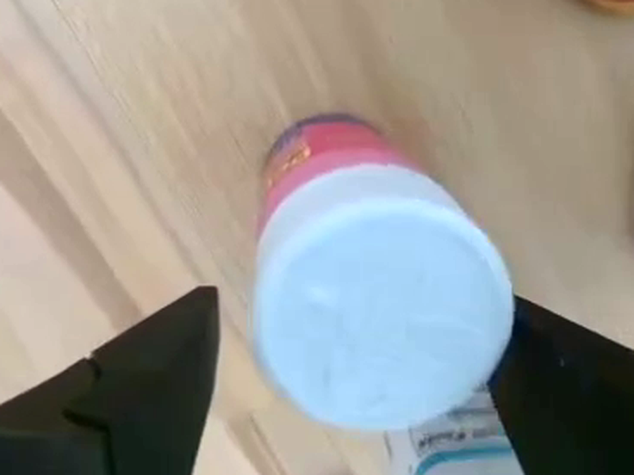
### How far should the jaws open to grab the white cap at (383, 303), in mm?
36

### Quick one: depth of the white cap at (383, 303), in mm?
78

